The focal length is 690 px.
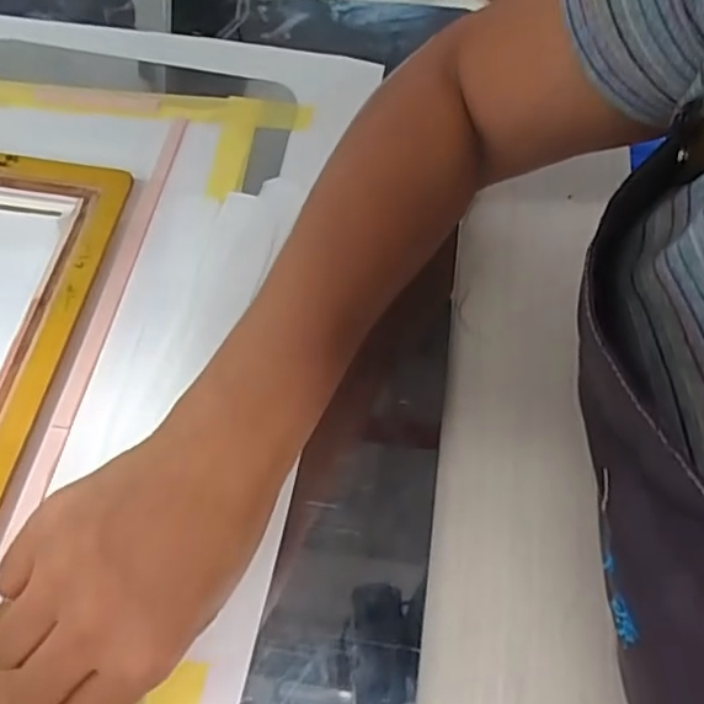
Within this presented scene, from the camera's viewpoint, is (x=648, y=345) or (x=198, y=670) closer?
(x=648, y=345)

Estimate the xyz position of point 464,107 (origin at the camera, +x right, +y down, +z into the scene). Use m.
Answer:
(0.057, -0.124, 0.335)

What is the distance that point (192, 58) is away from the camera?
0.482m

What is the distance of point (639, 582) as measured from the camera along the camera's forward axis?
0.266m

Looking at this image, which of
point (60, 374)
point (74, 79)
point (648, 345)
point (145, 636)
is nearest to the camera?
point (145, 636)

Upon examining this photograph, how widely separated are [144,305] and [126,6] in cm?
28.1

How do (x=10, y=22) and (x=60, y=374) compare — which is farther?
(x=10, y=22)

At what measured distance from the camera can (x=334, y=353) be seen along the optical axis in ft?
1.018

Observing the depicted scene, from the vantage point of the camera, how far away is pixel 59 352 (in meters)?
0.374

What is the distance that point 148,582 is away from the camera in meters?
0.257

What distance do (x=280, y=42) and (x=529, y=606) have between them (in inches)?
16.00

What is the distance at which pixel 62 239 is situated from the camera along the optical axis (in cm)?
40.7

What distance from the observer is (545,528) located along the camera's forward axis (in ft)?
1.198

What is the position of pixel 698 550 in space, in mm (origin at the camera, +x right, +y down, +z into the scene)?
(118, 67, 243)

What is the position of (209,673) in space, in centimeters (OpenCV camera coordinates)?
(-6.2, 14.0, 32.2)

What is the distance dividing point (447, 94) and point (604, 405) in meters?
0.169

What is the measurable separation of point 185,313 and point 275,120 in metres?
0.157

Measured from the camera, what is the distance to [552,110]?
32.8 cm

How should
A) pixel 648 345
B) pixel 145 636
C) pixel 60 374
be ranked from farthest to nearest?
1. pixel 60 374
2. pixel 648 345
3. pixel 145 636

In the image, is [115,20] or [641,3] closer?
[641,3]

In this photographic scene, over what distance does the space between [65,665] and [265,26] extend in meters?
0.447

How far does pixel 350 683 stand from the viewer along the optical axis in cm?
32.2

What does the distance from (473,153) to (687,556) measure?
0.675 ft
